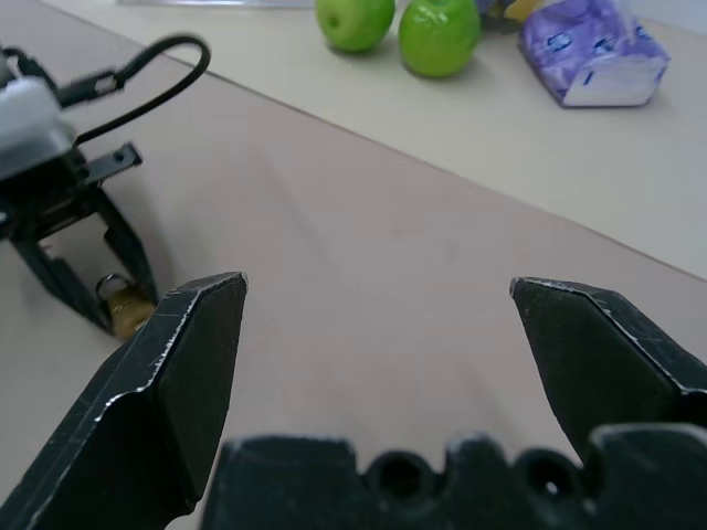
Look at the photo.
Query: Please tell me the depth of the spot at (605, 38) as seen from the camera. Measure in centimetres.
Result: About 39.6 cm from the camera.
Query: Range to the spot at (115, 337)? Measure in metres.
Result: Roughly 0.241 m.
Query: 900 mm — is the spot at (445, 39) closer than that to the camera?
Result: yep
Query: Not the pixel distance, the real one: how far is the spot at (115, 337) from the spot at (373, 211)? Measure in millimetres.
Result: roughly 185 mm
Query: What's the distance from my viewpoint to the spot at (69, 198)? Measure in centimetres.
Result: Around 21.5 cm.
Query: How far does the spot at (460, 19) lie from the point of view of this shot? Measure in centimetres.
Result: The spot at (460, 19) sits about 38.6 cm away.
